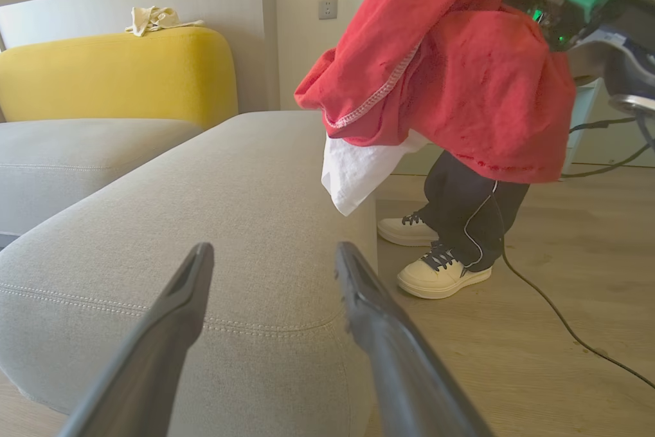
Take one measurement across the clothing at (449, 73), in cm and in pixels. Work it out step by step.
True size ≈ 13.2 cm
Opposite edges: (337, 45), (573, 104)
Apparent size = √((573 - 337)² + (104 - 45)²) = 243 px
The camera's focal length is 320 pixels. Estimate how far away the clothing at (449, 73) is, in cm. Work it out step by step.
Depth = focal length · true size / apparent size = 320 · 13.2 / 243 = 17.4 cm
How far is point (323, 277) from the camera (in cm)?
36.9
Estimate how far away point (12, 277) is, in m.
0.403
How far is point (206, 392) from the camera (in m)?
0.348
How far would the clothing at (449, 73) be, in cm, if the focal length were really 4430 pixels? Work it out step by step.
Depth = focal length · true size / apparent size = 4430 · 13.2 / 243 = 240.6 cm
